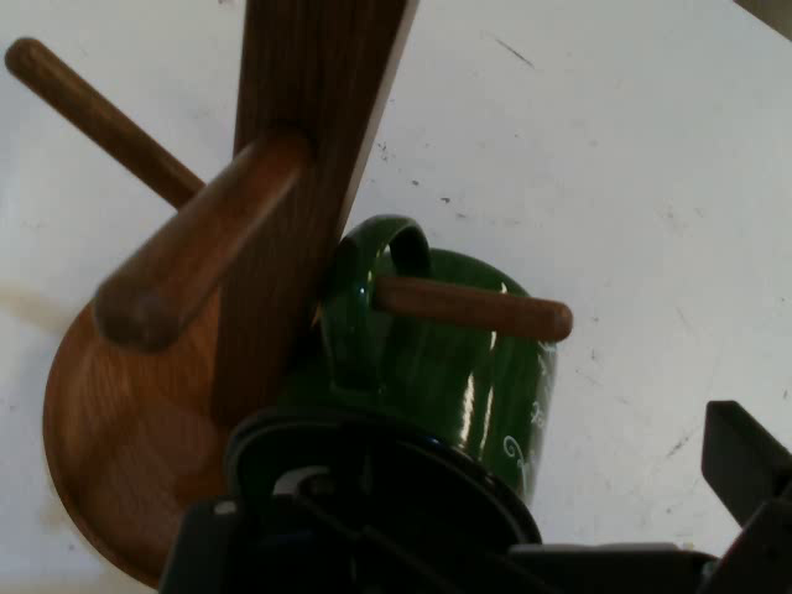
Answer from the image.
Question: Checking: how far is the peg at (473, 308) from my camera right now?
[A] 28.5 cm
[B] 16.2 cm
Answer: B

